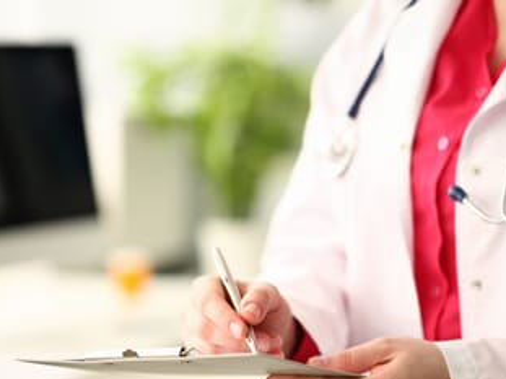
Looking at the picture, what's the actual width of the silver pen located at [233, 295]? 1 cm.
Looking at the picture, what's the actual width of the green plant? 35 cm.
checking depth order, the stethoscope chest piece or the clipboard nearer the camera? The clipboard.
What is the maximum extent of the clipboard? 28 cm.
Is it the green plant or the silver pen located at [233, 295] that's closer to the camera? The silver pen.
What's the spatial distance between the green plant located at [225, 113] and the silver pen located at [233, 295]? 192 cm.
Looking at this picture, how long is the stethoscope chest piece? 6 cm.
